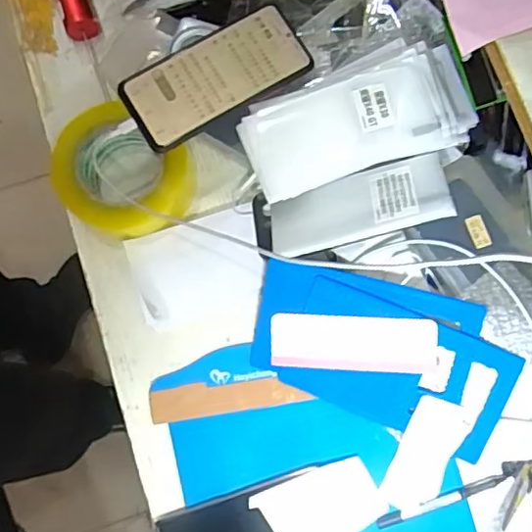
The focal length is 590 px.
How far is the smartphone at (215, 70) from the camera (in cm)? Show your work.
Edges: (134, 121), (294, 32)
Real size across the line of sight ≈ 16.5 cm
Apparent size = √((294 − 134)² + (121 − 32)²) = 183 px
Distance from the camera = focal length × real size / apparent size = 590 × 16.5 / 183 = 53.2 cm
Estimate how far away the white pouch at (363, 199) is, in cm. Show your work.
Edges: (271, 231), (447, 182)
Real size across the line of sight ≈ 16.6 cm
Apparent size = √((447 − 271)² + (231 − 182)²) = 183 px
Distance from the camera = focal length × real size / apparent size = 590 × 16.6 / 183 = 53.5 cm
